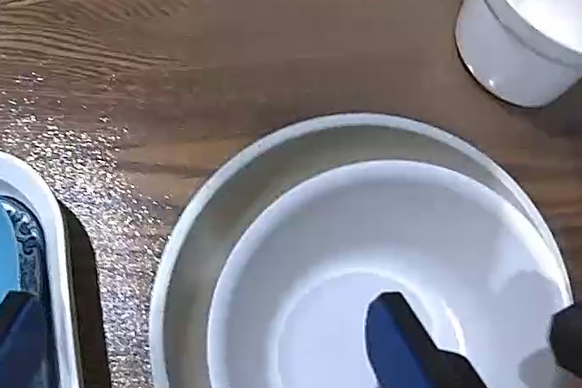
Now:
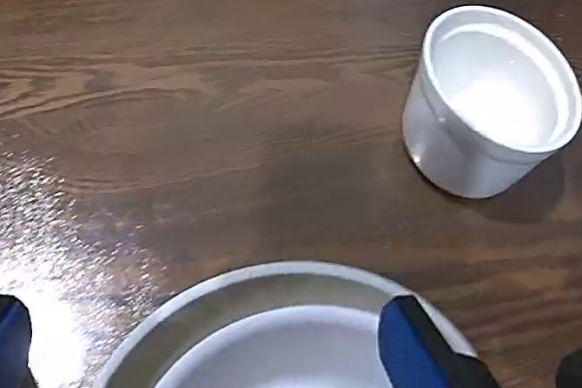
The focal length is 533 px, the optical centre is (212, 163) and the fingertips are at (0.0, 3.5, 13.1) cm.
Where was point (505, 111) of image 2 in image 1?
[555, 19]
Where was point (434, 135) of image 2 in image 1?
[490, 31]
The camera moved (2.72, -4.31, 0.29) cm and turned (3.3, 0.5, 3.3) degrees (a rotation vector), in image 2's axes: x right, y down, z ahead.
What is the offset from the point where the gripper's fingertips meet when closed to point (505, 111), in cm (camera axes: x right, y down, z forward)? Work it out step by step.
Same point in image 1: (555, 19)
Lens distortion: too large to triangulate
Depth by eye ≈ 25.9 cm
Right of the camera ≈ 16.0 cm
Down from the camera ≈ -2.8 cm
Offset = (right, down, depth) - fingertips = (16.0, -2.8, 25.9) - (0.0, 3.5, 13.1) = (16.0, -6.3, 12.8) cm
Between the fingers? no
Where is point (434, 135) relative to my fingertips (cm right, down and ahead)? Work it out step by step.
Same point in image 1: (490, 31)
Lens distortion: too large to triangulate
Depth by eye ≈ 22.9 cm
Right of the camera ≈ 10.1 cm
Down from the camera ≈ -1.3 cm
Offset = (right, down, depth) - fingertips = (10.1, -1.3, 22.9) - (0.0, 3.5, 13.1) = (10.1, -4.8, 9.8) cm
Between the fingers? no
